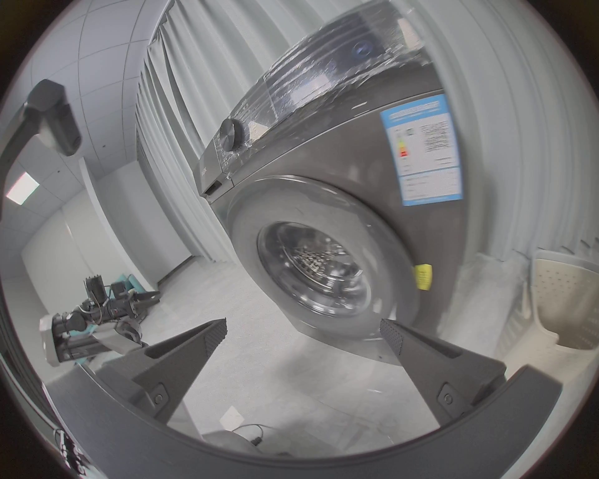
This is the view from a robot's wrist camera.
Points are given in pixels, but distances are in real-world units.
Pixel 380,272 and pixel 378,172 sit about 17 centimetres from each other.
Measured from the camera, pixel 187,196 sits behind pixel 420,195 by 132 centimetres.
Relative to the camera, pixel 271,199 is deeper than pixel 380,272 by 4 centimetres.
